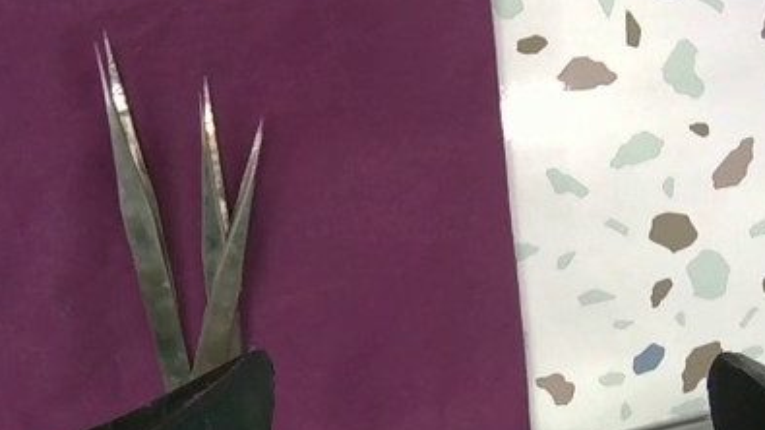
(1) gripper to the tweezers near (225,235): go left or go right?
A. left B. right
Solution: A
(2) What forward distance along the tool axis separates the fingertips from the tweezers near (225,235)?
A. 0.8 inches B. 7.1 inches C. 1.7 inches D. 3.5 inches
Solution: D
